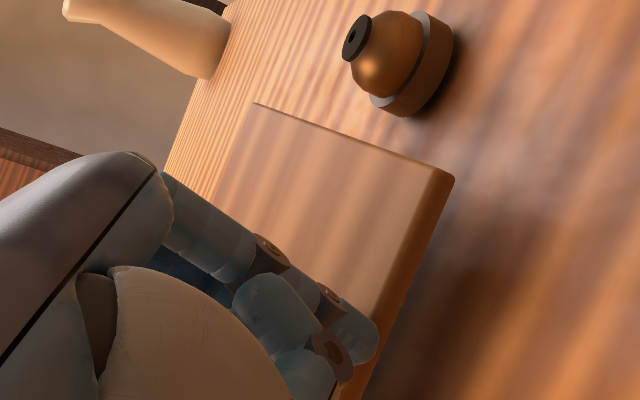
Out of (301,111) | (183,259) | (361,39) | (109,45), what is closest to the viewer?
(183,259)

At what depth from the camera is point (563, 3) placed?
0.17 meters

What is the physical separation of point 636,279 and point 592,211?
0.02m

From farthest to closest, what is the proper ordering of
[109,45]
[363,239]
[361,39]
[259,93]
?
[109,45], [259,93], [361,39], [363,239]

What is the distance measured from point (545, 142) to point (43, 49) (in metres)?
3.36

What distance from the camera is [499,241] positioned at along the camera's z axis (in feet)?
0.53

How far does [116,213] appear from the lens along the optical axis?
0.307 feet

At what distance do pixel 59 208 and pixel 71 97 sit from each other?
336.6cm

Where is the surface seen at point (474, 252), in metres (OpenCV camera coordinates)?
(0.049, 0.017, 0.170)

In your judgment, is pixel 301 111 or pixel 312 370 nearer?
pixel 312 370

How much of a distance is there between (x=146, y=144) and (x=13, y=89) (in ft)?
2.50

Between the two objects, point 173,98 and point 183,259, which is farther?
point 173,98

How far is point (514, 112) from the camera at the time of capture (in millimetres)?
175

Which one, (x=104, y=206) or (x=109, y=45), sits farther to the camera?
(x=109, y=45)

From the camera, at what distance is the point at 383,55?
21.3cm

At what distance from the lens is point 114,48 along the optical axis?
3104 mm

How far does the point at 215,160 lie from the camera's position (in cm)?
60.5

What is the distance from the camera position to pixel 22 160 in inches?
95.61

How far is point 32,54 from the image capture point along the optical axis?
2979 millimetres

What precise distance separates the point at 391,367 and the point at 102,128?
330.5cm

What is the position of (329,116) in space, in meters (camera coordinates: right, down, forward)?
(0.006, -0.051, 0.326)

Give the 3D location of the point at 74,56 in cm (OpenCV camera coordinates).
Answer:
(-139.9, -81.8, 304.8)
